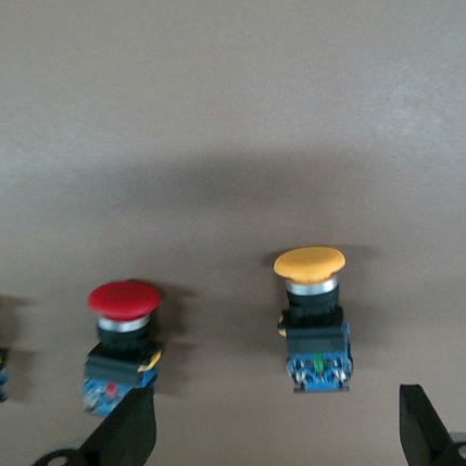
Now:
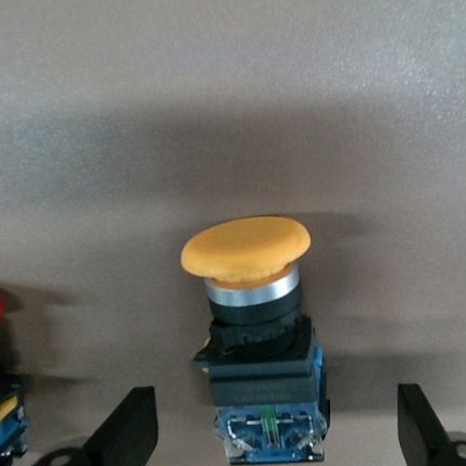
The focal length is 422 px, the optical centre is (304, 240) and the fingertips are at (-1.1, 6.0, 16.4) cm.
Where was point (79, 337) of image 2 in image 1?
[199, 317]
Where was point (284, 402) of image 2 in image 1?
[328, 351]
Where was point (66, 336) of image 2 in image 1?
[191, 316]
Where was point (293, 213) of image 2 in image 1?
[334, 245]
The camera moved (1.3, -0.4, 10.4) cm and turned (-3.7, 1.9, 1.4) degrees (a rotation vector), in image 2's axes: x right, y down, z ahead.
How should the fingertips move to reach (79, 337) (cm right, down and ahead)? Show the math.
Match in image 1: (199, 317)
Lens distortion: small
With the camera's turn undone = (199, 317) rotated by (3.7, -1.9, -1.4) degrees = (187, 292)
Disparity in x = 187 - 79 = 108 px
Pixels from centre = 187 - 304 = -117 px
Depth = (focal length · move right - pixels from centre · move ahead) / disparity = (422 · 1.3 - (-117) · 10.4) / 108 = (548.6 - (-1216.8)) / 108 = 1765.4 / 108 = 16.3 cm
Right of the camera = (x - centre x) · depth / focal length = (79 - 304) · 16.3 / 422 = -8.7 cm
Down from the camera = (y - centre y) · depth / focal length = (337 - 240) · 16.3 / 422 = 3.7 cm
Offset = (right, down, depth) - fingertips = (-8.7, 3.7, 16.3) - (-1.1, 6.0, 16.4) = (-7.6, -2.3, -0.1) cm
Would the fingertips close on that exact spot? no
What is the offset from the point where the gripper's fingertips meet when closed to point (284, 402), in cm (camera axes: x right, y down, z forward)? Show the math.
Match in image 1: (328, 351)
Lens distortion: small
With the camera's turn undone = (328, 351) rotated by (3.7, -1.9, -1.4) degrees = (316, 322)
Disparity in y = 322 - 402 = -80 px
Pixels from centre = 322 - 240 = 82 px
Depth = (focal length · move down - pixels from centre · move ahead) / disparity = (422 · (-0.4) - 82 · 10.4) / (-80) = (-168.8 - 852.8) / (-80) = -1021.6 / (-80) = 12.8 cm
Right of the camera = (x - centre x) · depth / focal length = (284 - 304) · 12.8 / 422 = -0.6 cm
Down from the camera = (y - centre y) · depth / focal length = (402 - 240) · 12.8 / 422 = 4.9 cm
Offset = (right, down, depth) - fingertips = (-0.6, 4.9, 12.8) - (-1.1, 6.0, 16.4) = (0.5, -1.1, -3.6) cm
Would the fingertips close on that exact spot? maybe
